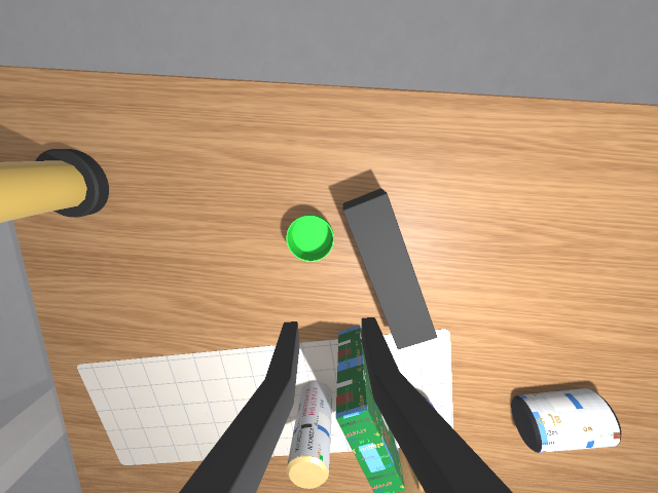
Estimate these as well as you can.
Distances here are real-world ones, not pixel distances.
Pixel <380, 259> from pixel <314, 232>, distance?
about 10.3 centimeters
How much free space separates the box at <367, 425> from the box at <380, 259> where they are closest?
about 4.3 centimeters
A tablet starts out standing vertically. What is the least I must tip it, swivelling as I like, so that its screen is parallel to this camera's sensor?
about 73 degrees
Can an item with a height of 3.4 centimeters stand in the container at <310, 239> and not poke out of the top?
nope
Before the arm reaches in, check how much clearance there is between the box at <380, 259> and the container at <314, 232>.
about 2.4 centimeters
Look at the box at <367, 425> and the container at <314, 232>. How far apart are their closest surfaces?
about 12.7 centimeters
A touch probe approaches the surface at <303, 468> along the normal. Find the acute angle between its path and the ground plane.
about 90 degrees
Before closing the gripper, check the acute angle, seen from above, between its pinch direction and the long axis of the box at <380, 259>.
about 71 degrees
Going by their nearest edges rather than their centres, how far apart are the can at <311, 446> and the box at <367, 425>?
about 5.1 centimeters
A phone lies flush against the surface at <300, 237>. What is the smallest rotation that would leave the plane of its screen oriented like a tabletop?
about 0 degrees
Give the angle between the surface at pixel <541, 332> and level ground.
about 0 degrees
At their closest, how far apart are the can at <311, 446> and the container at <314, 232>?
about 21.5 centimeters
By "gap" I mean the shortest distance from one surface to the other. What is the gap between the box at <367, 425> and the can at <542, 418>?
about 19.5 centimeters
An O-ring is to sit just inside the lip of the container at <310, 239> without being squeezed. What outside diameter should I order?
about 6.0 centimeters
